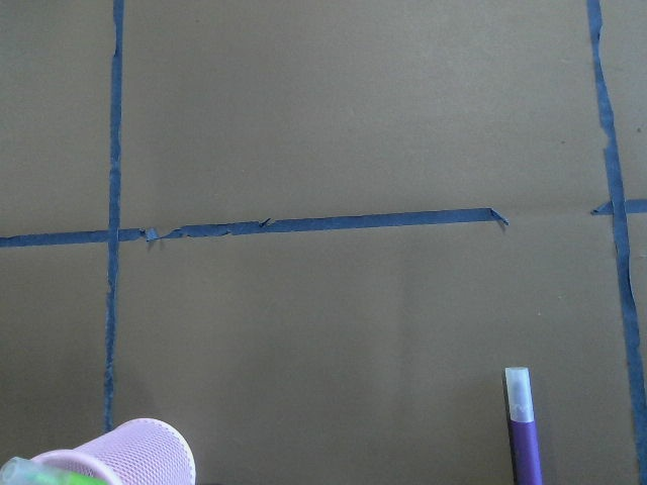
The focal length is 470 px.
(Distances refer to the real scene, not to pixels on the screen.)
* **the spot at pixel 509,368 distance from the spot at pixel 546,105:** 202 millimetres
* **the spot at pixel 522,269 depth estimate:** 348 millimetres
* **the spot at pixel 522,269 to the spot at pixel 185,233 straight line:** 265 millimetres
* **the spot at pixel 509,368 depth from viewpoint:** 339 millimetres
